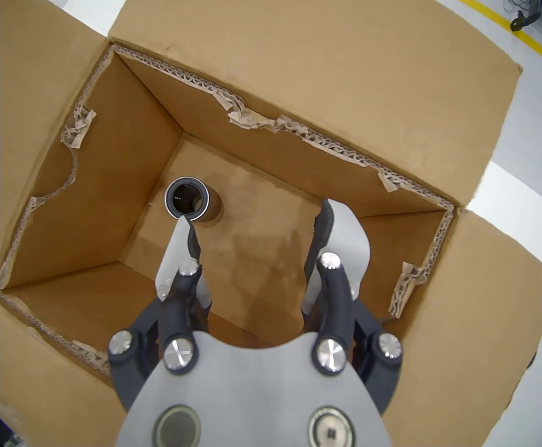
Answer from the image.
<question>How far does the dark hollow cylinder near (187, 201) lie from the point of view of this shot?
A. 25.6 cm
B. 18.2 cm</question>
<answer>A</answer>
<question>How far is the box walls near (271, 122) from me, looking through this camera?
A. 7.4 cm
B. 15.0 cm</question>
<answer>B</answer>
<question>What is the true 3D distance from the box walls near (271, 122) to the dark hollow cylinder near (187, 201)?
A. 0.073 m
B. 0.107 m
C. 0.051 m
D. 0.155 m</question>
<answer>D</answer>
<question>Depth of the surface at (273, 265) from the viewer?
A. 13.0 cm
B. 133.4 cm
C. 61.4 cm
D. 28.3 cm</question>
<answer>D</answer>
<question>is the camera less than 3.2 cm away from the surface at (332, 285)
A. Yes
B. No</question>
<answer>B</answer>
